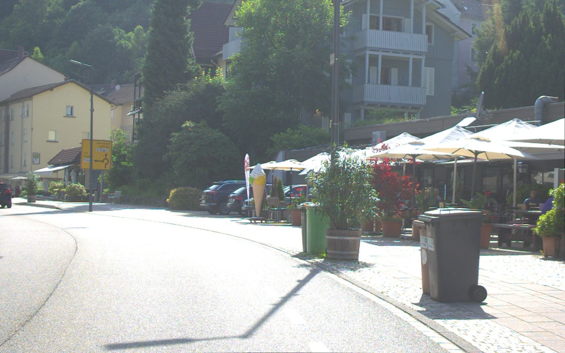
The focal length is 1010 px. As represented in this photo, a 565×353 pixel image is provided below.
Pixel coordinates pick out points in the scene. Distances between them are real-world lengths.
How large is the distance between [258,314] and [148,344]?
220cm

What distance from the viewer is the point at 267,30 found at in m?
57.3

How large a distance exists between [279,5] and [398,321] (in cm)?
4798

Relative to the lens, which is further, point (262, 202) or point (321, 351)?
point (262, 202)

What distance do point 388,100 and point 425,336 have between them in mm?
51295

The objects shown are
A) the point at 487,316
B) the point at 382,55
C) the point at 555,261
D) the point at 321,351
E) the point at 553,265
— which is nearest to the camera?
the point at 321,351

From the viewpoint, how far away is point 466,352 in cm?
851

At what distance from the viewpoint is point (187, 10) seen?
6941 centimetres

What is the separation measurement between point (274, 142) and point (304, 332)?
48.1 metres

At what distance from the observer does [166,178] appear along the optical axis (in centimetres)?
6520

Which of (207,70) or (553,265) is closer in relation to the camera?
(553,265)

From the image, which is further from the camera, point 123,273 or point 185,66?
point 185,66

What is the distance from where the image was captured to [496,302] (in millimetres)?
11572

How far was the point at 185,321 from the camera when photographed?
9.99 meters

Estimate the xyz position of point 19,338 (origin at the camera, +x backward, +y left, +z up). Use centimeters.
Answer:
(-904, 234, -147)

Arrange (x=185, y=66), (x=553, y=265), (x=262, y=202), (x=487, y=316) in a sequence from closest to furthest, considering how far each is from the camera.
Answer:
(x=487, y=316), (x=553, y=265), (x=262, y=202), (x=185, y=66)

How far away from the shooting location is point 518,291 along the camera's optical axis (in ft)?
42.0

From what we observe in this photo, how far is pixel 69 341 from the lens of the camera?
884cm

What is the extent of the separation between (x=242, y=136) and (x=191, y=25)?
14276 millimetres

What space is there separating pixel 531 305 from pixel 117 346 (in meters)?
5.07

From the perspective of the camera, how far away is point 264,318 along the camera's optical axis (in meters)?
10.3

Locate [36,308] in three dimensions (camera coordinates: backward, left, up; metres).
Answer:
(-11.03, 2.67, -1.47)

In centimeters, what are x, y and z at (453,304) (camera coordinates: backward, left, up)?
(-1129, -193, -147)
